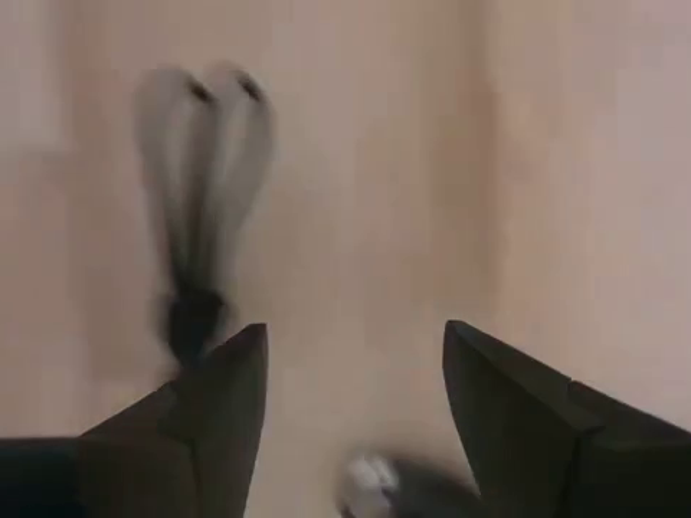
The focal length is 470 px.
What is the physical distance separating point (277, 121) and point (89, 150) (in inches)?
2.42

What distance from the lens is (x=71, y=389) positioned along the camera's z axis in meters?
0.15

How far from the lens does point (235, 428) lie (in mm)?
74

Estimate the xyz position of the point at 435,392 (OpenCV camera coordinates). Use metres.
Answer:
(0.031, 0.047, 0.165)

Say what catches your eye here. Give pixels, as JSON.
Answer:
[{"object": "blurred black cable", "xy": [200, 187]}]

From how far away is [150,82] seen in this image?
0.479 feet

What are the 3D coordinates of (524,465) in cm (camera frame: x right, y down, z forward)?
(2.8, 3.3, 7.5)

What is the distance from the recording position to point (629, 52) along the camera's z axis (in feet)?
0.53

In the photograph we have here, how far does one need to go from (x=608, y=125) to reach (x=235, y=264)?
13.5 centimetres

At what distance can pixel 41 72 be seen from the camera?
14.2 cm

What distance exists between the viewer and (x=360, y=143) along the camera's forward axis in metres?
0.15

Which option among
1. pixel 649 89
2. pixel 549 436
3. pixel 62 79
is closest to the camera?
pixel 549 436

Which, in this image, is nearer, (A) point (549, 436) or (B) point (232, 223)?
(A) point (549, 436)

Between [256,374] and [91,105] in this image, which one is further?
[91,105]

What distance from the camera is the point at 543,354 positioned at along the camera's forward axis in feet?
0.55

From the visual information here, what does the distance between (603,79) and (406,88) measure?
67 mm

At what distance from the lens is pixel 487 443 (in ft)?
0.28

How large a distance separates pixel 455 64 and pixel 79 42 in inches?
4.79
